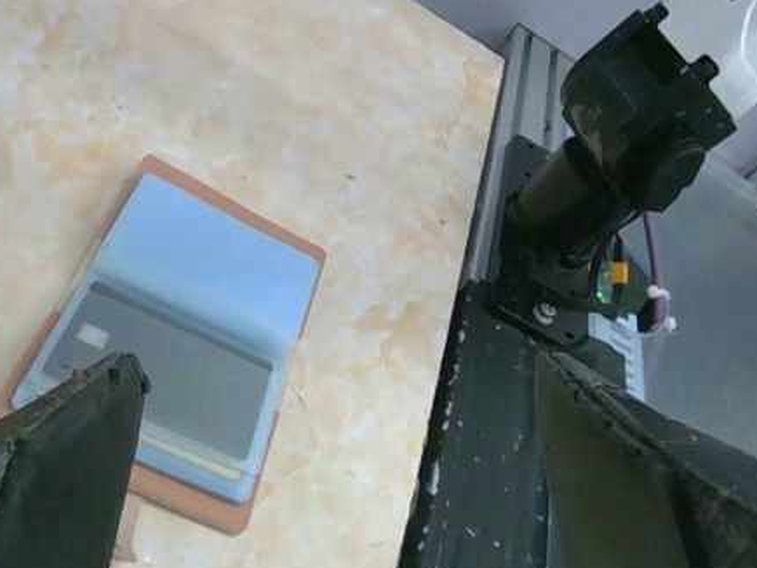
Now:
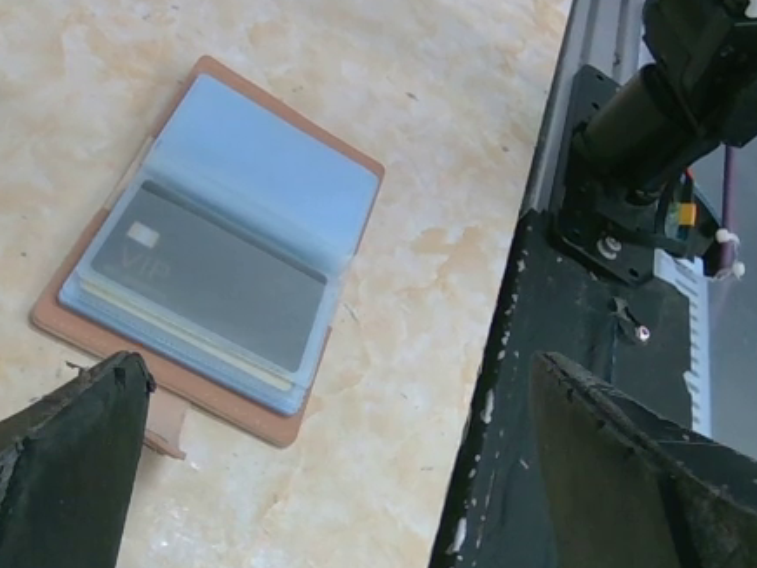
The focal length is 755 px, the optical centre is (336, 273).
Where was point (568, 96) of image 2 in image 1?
[501, 167]
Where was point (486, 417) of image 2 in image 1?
[432, 488]
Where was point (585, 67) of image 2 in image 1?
[516, 136]
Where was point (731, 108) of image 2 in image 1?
[650, 181]
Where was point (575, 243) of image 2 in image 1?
[512, 311]
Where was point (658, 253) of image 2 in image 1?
[592, 315]
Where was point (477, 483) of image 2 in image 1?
[426, 555]
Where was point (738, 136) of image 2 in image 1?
[658, 204]
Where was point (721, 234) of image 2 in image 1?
[652, 290]
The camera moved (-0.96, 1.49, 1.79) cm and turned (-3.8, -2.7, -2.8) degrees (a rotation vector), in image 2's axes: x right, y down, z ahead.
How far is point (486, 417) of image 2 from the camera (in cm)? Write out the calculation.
Same point in image 1: (432, 488)
Lens distortion: small
Without the rotation = (432, 488) rotated by (3.8, 2.7, 2.8) degrees = (457, 441)
Parallax in x = 457 - 486 = -29 px
Pixels from centre = 457 - 336 = 121 px
Depth = (focal length * move right - pixels from centre * move ahead) / parallax = (755 * (-0.96) - 121 * 1.79) / (-29) = (-724.8 - 216.59) / (-29) = -941.39 / (-29) = 32.5 cm
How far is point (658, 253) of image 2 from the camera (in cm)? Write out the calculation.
Same point in image 1: (592, 315)
Lens distortion: small
Without the rotation = (592, 315) rotated by (3.8, 2.7, 2.8) degrees = (631, 279)
Parallax in x = 631 - 658 = -27 px
Pixels from centre = 631 - 336 = 295 px
Depth = (focal length * move right - pixels from centre * move ahead) / parallax = (755 * (-0.96) - 295 * 1.79) / (-27) = (-724.8 - 528.05) / (-27) = -1252.85 / (-27) = 46.4 cm
